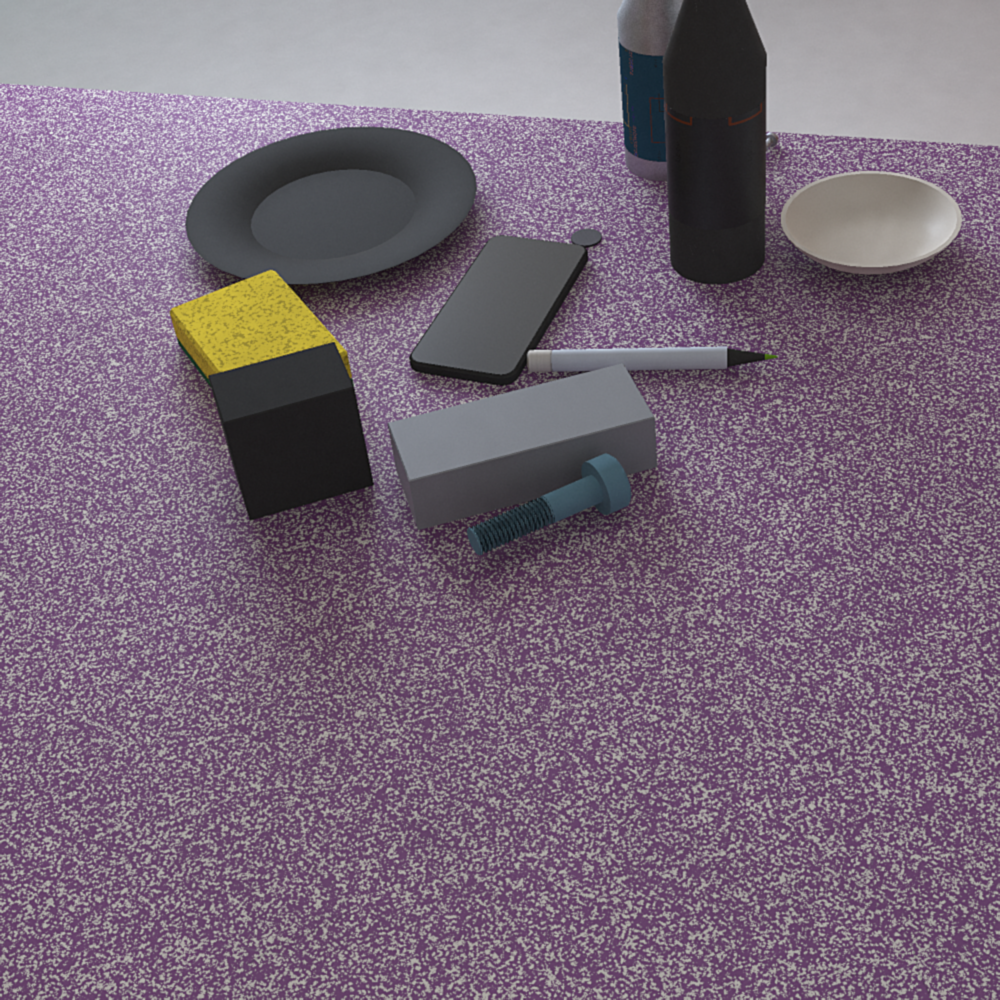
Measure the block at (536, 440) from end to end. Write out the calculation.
Actual size ≈ 13.9 cm
Edges: (399, 477), (650, 411)
Size in pixels = √((650 - 399)² + (477 - 411)²) = 260 px
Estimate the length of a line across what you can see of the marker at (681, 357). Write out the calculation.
Actual size ≈ 14.5 cm
Edges: (527, 361), (776, 356)
Size in pixels = √((776 - 527)² + (361 - 356)²) = 249 px
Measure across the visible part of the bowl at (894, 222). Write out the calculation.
Actual size ≈ 10.9 cm
Edges: (781, 222), (961, 222)
Size in pixels = 961 - 781 = 180 px
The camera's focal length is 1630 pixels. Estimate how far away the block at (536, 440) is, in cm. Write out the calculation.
Depth = focal length · actual size / size in pixels = 1630 · 13.9 / 260 = 87.1 cm
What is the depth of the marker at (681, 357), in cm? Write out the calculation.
Depth = focal length · actual size / size in pixels = 1630 · 14.5 / 249 = 94.9 cm
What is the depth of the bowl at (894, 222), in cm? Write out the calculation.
Depth = focal length · actual size / size in pixels = 1630 · 10.9 / 180 = 98.7 cm
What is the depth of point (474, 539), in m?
0.838
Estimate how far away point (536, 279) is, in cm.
102.6
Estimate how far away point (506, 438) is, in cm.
86.9
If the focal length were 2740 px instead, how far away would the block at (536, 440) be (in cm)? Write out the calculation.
Depth = focal length · actual size / size in pixels = 2740 · 13.9 / 260 = 146.5 cm
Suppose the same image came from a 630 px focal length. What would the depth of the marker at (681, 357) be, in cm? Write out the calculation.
Depth = focal length · actual size / size in pixels = 630 · 14.5 / 249 = 36.7 cm
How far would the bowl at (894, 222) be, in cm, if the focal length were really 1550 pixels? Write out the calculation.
Depth = focal length · actual size / size in pixels = 1550 · 10.9 / 180 = 93.9 cm
